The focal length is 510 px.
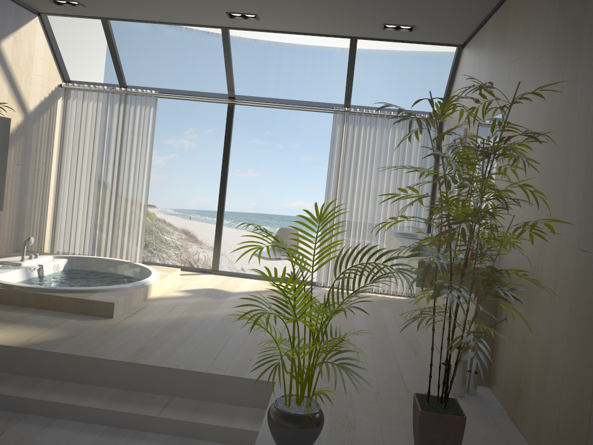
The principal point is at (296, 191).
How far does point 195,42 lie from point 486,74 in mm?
13014

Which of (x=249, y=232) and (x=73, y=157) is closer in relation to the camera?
(x=73, y=157)

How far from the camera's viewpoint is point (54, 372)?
10.5 ft

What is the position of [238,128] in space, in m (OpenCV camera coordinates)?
(-1.83, -1.99, 16.25)

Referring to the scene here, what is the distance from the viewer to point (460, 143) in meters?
2.30

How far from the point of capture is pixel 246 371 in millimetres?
3191

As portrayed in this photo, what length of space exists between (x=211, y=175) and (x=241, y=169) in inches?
38.8

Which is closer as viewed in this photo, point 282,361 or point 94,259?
point 282,361

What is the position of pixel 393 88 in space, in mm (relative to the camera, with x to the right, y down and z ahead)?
(3004, -3182, 15877)

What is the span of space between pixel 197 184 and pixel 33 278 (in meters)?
11.2

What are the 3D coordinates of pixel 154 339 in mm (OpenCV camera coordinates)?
(-1003, 1040, 3617)

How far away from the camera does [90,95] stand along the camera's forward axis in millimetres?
6123

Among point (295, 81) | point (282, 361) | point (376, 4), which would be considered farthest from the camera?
point (295, 81)

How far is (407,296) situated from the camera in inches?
234

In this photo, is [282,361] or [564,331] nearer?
[282,361]

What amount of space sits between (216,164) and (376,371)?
1325cm

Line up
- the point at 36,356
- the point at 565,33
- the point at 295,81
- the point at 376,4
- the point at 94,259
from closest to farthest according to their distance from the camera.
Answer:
the point at 565,33
the point at 36,356
the point at 376,4
the point at 94,259
the point at 295,81

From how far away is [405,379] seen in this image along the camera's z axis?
334 cm

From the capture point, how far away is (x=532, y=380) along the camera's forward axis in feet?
8.72

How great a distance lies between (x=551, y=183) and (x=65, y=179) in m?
5.39

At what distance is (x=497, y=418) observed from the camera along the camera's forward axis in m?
2.88

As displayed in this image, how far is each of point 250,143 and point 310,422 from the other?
14386mm

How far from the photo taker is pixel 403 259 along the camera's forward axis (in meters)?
4.09
